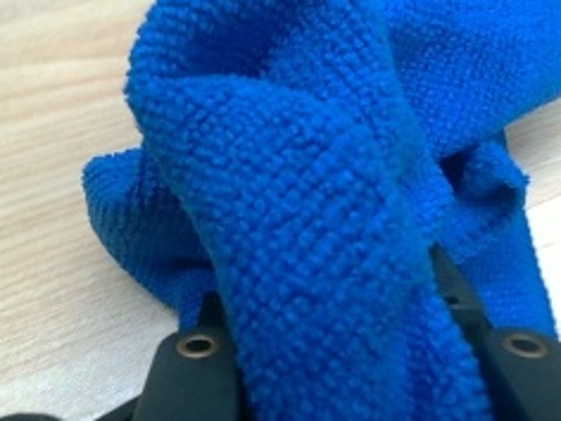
For my depth test, please say which of point 124,10 and point 364,82 is the farther object.
[1] point 124,10
[2] point 364,82
[1] point 124,10

Of the cloth located at 333,246 and point 22,324, which one is farther from the camera?
[1] the cloth located at 333,246
[2] point 22,324
[2] point 22,324

Tell me the distance between the camera and point 191,300.
[1] 4.1 inches
[2] 8.8 inches
[1] 4.1 inches

So how far away from us is point 312,310 in this picture?
[1] 2.6 inches
[2] 1.3 inches
[1] 2.6 inches

What's the distance to point 471,398 from the camera position?
[1] 1.6 inches
[2] 2.6 inches
[2] 2.6 inches

Give the depth of point 550,417 relative to the camera.
[1] 2.3 inches
[2] 4.3 inches
[1] 2.3 inches

Distance from point 550,417 to the cloth located at 333,246?
[1] 2.7 inches
[2] 12.3 inches
[3] 1.3 inches
[4] 5.7 inches
[3] 1.3 inches

